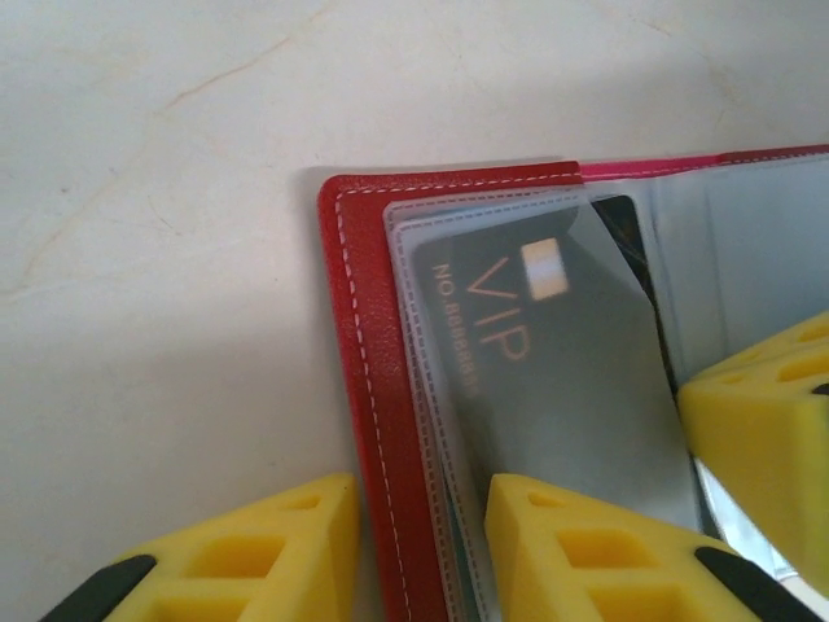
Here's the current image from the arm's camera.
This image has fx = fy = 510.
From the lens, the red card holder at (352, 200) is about nine centimetres away.
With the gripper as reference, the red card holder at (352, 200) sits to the left.
